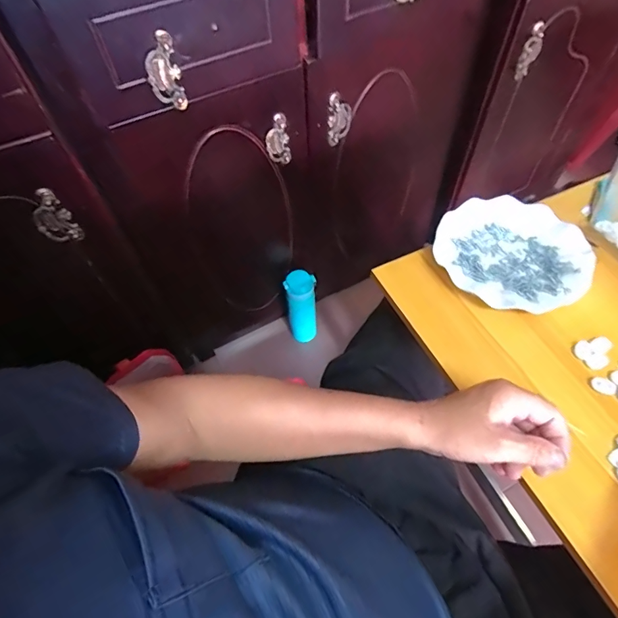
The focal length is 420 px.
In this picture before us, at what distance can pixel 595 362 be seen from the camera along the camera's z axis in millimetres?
468

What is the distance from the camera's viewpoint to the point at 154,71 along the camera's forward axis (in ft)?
1.596

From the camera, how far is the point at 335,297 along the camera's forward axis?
108.3cm

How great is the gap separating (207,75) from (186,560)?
0.528 meters

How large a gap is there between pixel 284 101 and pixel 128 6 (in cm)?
24.2

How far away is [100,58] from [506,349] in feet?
1.843

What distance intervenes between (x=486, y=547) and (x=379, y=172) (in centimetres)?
64.4

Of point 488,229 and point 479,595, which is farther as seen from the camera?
point 488,229

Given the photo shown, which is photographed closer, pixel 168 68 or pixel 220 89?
pixel 168 68

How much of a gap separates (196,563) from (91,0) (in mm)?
515

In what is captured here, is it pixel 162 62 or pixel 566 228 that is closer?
pixel 162 62

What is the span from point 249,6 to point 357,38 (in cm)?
17.5

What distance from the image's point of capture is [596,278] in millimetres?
522

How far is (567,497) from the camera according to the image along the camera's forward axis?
0.397m

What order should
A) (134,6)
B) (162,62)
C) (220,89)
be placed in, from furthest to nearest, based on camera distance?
(220,89), (162,62), (134,6)

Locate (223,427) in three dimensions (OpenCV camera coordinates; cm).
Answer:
(-7.7, 10.6, 37.3)

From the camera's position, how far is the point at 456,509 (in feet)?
1.449

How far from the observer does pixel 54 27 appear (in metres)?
0.417

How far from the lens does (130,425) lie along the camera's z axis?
317mm

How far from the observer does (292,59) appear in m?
0.574

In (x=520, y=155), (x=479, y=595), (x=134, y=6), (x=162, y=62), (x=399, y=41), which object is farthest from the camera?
(x=520, y=155)

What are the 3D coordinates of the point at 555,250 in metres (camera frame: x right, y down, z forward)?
(0.319, -0.076, 0.548)

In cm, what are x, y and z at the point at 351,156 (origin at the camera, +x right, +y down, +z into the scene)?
(7.7, -28.0, 76.6)
